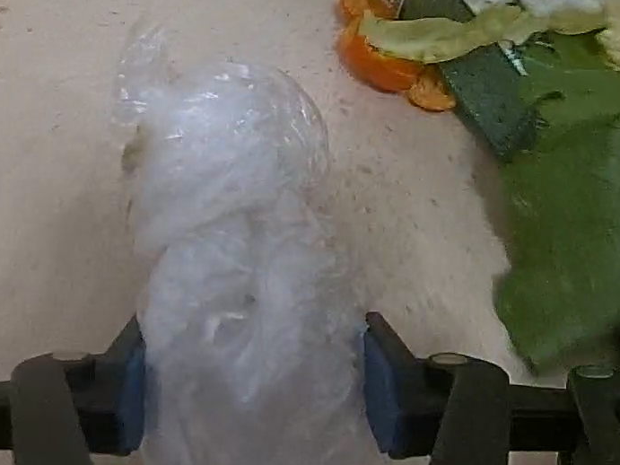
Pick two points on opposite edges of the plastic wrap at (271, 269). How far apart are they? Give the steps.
True span ≈ 4.2 cm
Edges: (148, 278), (343, 264)
Apparent span = √((343 − 148)² + (278 − 264)²) = 196 px
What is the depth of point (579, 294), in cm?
18.2
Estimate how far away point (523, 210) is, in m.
0.197
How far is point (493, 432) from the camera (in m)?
0.077
